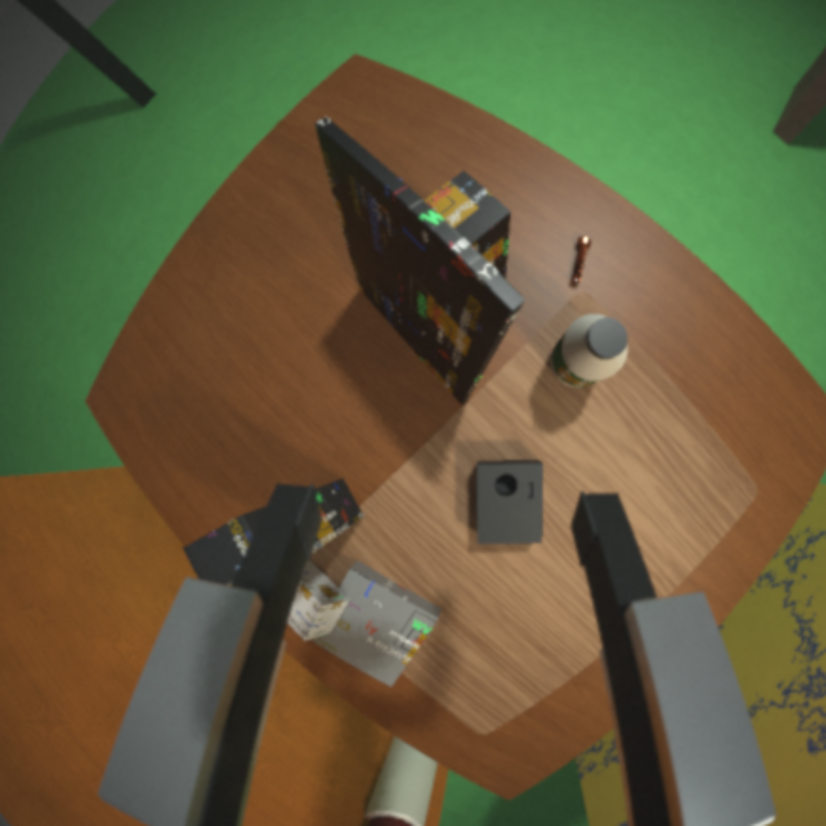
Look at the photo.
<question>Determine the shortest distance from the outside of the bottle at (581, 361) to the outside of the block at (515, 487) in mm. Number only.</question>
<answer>79</answer>
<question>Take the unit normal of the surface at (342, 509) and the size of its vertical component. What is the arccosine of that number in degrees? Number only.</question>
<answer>90</answer>
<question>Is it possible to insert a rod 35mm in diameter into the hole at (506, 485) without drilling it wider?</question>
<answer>no</answer>
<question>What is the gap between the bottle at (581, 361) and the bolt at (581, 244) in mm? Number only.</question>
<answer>54</answer>
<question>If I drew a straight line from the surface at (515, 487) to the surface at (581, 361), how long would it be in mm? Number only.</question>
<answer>142</answer>
